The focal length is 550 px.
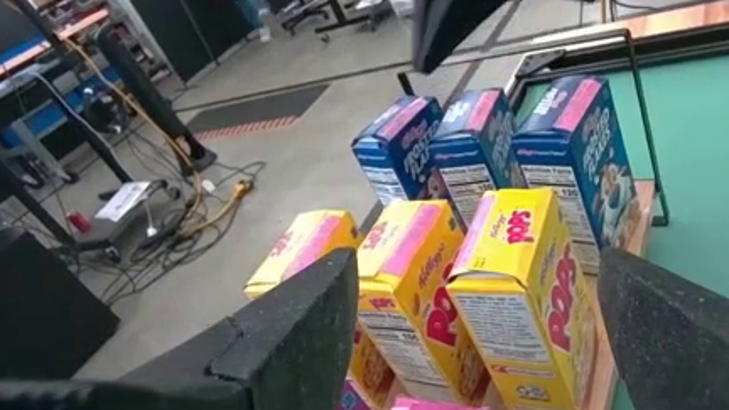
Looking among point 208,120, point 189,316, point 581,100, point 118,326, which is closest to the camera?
point 581,100

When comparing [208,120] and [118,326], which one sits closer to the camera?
[118,326]

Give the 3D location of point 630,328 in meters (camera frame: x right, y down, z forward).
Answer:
(0.045, 0.021, 0.088)

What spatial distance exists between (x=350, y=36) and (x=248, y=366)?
4787mm

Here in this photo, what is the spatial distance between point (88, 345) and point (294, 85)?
2.415 m

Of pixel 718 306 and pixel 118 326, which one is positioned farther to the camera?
pixel 118 326

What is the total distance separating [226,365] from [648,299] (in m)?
0.062

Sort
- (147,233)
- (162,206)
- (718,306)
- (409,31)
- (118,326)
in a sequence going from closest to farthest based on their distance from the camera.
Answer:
(718,306) → (118,326) → (147,233) → (162,206) → (409,31)

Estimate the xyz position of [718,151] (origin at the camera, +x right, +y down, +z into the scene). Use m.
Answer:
(0.327, -0.049, 0.467)

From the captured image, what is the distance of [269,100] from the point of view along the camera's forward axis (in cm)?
416.9

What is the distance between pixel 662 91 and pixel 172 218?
115.32 inches

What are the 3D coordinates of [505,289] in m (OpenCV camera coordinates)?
(0.064, 0.038, 0.243)

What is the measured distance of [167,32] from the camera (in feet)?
17.230

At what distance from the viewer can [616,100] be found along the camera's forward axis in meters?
0.604

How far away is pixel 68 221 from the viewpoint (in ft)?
10.869

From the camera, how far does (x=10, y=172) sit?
10.218ft

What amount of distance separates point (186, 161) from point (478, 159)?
11.264 ft

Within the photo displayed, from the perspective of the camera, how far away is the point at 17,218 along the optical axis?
3337 mm

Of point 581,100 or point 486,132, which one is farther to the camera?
point 486,132

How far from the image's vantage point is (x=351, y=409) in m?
0.252

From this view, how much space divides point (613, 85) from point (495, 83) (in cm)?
221.4

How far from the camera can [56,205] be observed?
13.027 feet

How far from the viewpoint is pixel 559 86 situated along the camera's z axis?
352 mm
